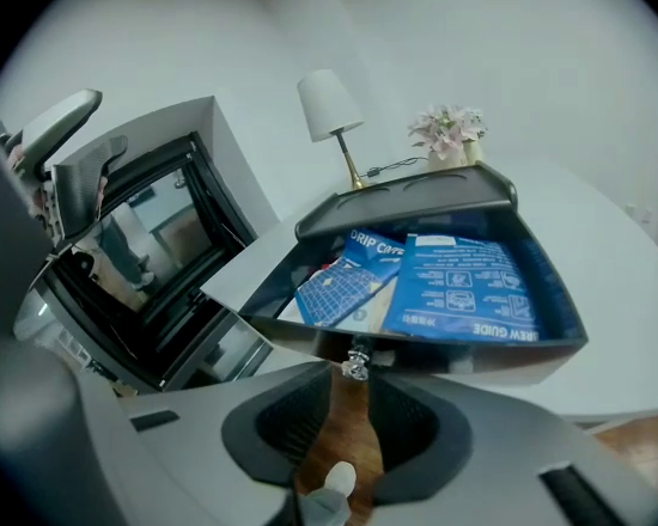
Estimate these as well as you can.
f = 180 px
Give me the range from the camera to the blue packets at (461, 285). (in millimetres) Number only.
96
depth from camera for the point at (413, 239)
(in millimetres) Number only.
152
Need to know if the point at (396, 185) is further from the camera than the point at (426, 207). Write 1 for yes and 0 for no.
1
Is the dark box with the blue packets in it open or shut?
It is open, with the packets inside showing.
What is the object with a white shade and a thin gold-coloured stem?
It is a table lamp.
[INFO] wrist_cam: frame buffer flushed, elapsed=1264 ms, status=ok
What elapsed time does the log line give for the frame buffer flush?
The log line gives an elapsed time of 1264 ms.
Depth check: is the point at (468, 171) in front of the point at (219, 147) from the camera's point of view? Write 1 for yes and 0 for no.
1
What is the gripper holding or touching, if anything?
The gripper's tip is at a clear, shiny knob on the front of the dark box.
